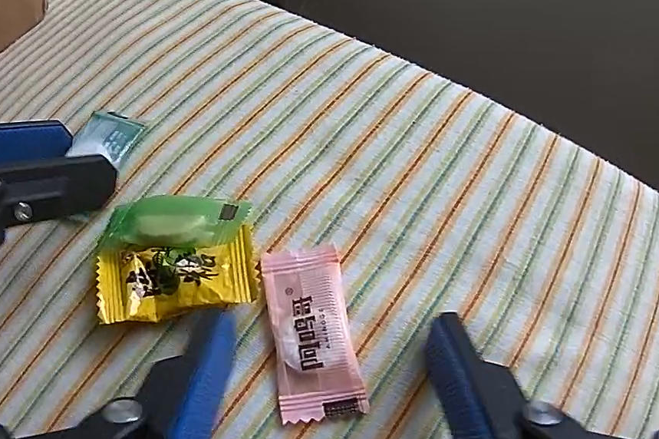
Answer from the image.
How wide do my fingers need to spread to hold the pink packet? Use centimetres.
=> 2.0
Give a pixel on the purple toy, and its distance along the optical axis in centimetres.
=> Not in frame
